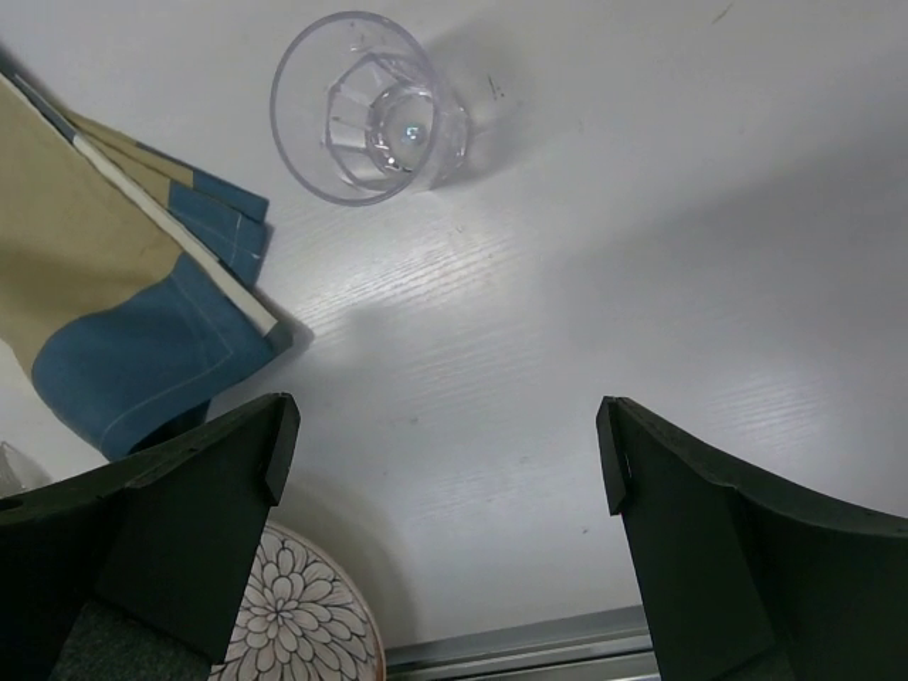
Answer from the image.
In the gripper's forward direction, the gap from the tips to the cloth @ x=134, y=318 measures 6.5 inches.
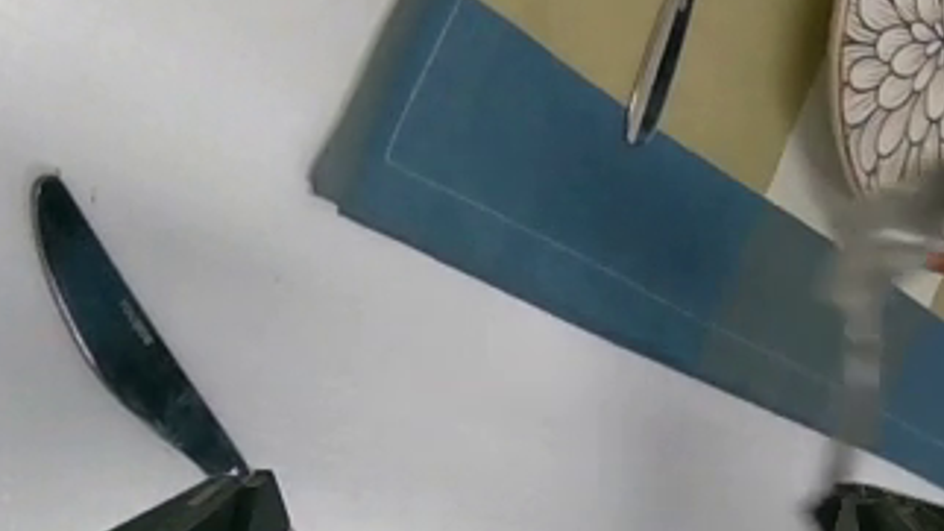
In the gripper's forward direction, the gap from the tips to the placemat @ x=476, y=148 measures 9.2 inches.
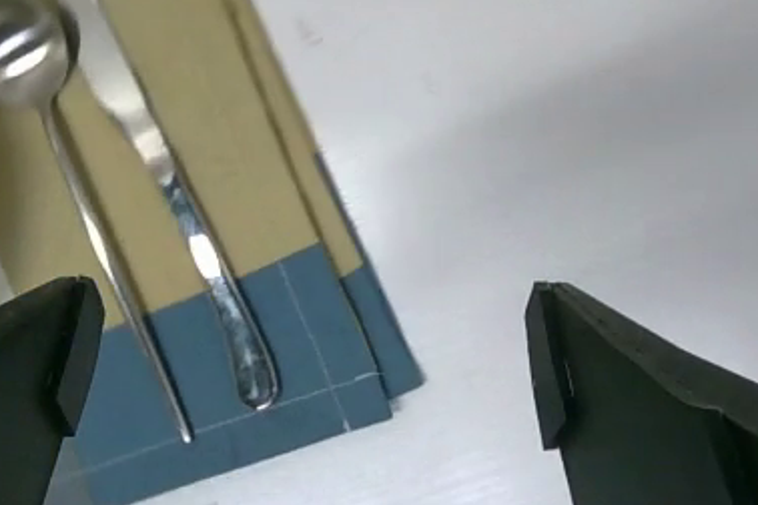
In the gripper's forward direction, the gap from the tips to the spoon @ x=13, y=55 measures 6.8 inches.
